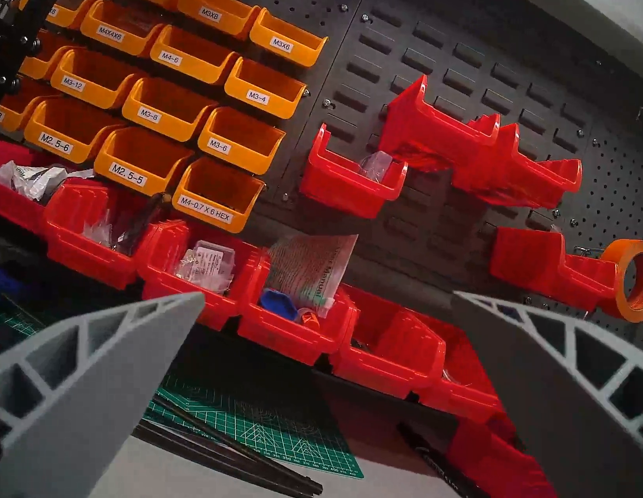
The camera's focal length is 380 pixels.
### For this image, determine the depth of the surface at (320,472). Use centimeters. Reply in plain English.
Looking through the camera, the surface at (320,472) is about 36.4 centimeters away.

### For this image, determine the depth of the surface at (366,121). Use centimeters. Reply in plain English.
Looking through the camera, the surface at (366,121) is about 54.4 centimeters away.

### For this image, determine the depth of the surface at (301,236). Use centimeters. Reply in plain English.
Looking through the camera, the surface at (301,236) is about 49.7 centimeters away.

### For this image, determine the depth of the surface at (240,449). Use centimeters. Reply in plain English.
Looking through the camera, the surface at (240,449) is about 33.1 centimeters away.

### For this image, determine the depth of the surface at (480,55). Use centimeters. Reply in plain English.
Looking through the camera, the surface at (480,55) is about 56.2 centimeters away.

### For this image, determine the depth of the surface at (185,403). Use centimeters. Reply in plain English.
Looking through the camera, the surface at (185,403) is about 38.1 centimeters away.

